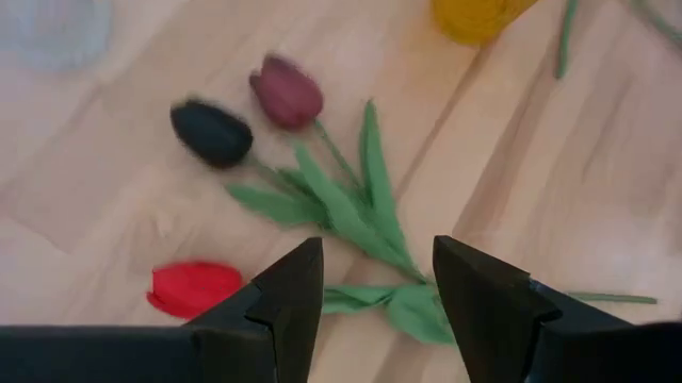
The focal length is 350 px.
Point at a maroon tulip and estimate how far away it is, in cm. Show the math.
Location: (288, 92)
Edges: (260, 73), (314, 118)
Size in the image = √((314 − 260)² + (118 − 73)²) = 70 px
Physical size ≈ 4.3 cm
Depth = focal length × physical size / size in the image = 350 × 4.3 / 70 = 21.5 cm
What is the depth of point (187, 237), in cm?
21.0
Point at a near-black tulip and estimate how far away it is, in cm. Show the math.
Location: (214, 132)
Edges: (170, 113), (247, 153)
Size in the image = √((247 − 170)² + (153 − 113)²) = 87 px
Physical size ≈ 4.7 cm
Depth = focal length × physical size / size in the image = 350 × 4.7 / 87 = 18.9 cm
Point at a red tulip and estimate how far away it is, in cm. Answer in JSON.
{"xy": [195, 285], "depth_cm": 18.3}
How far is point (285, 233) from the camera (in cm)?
22.2
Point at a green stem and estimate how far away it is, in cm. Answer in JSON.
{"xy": [321, 129], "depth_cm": 23.6}
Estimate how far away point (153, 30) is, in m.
0.225
